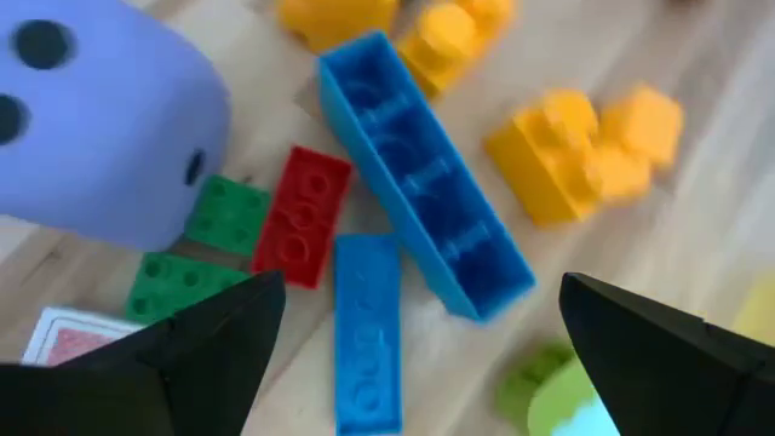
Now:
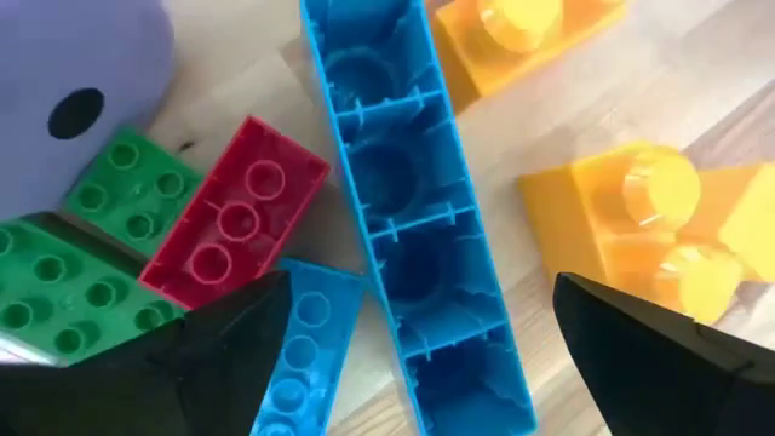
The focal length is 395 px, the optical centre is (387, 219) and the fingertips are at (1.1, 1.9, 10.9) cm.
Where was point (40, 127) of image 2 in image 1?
[180, 179]
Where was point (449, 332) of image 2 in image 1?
[466, 238]
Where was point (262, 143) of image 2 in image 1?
[306, 161]
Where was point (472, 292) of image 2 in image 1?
[474, 211]
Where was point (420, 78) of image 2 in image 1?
[402, 87]
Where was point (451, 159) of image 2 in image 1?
[435, 134]
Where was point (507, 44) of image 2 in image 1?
[447, 55]
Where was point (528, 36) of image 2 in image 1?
[458, 48]
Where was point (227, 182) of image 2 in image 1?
[290, 192]
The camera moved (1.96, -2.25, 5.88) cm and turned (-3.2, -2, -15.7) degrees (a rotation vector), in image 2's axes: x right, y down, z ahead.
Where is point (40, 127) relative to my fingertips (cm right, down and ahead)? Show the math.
In image 1: (180, 179)
Lens distortion: small
With the camera's turn undone = (180, 179) rotated by (3.2, 2, 15.7) degrees = (216, 105)
Disparity in x = 216 - 40 = 176 px
Pixels from centre = 216 - 387 = -171 px
Depth = (focal length * move right - pixels from centre * move ahead) / disparity = (395 * 1.96 - (-171) * 5.88) / 176 = (774.2 - (-1005.48)) / 176 = 1779.68 / 176 = 10.1 cm
Right of the camera = (x - centre x) * depth / focal length = (40 - 387) * 10.1 / 395 = -8.9 cm
Down from the camera = (y - centre y) * depth / focal length = (127 - 219) * 10.1 / 395 = -2.4 cm
Offset = (right, down, depth) - fingertips = (-8.9, -2.4, 10.1) - (1.1, 1.9, 10.9) = (-10.0, -4.3, -0.8) cm
Between the fingers? no
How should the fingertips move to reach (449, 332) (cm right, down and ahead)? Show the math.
In image 1: (466, 238)
Lens distortion: small
With the camera's turn undone = (466, 238) rotated by (3.2, 2, 15.7) degrees = (475, 239)
Disparity in y = 239 - 332 = -93 px
Pixels from centre = 239 - 219 = 20 px
Depth = (focal length * move down - pixels from centre * move ahead) / disparity = (395 * (-2.25) - 20 * 5.88) / (-93) = (-888.75 - 117.6) / (-93) = -1006.35 / (-93) = 10.8 cm
Right of the camera = (x - centre x) * depth / focal length = (449 - 387) * 10.8 / 395 = 1.7 cm
Down from the camera = (y - centre y) * depth / focal length = (332 - 219) * 10.8 / 395 = 3.1 cm
Offset = (right, down, depth) - fingertips = (1.7, 3.1, 10.8) - (1.1, 1.9, 10.9) = (0.6, 1.2, -0.1) cm
Between the fingers? maybe
